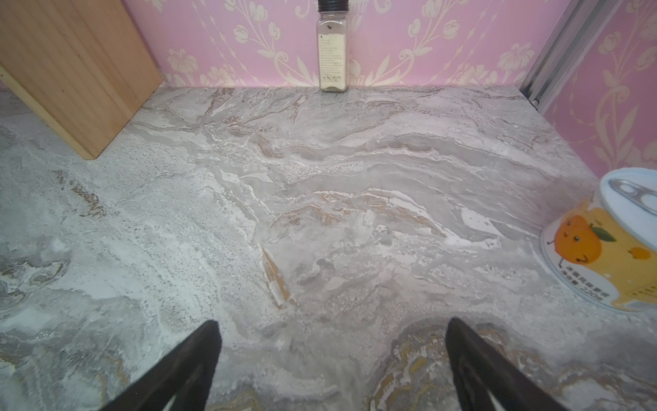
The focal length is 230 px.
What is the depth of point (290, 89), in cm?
37.8
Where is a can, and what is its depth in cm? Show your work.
Location: (598, 246)
Endpoints: (598, 186), (598, 304)
Size in pixels = 304 − 186 = 118 px
Real size ≈ 8.1 cm
Depth = focal length × real size ÷ size in pixels = 230 × 8.1 ÷ 118 = 15.8 cm
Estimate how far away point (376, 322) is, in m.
0.166
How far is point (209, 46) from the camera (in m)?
0.378
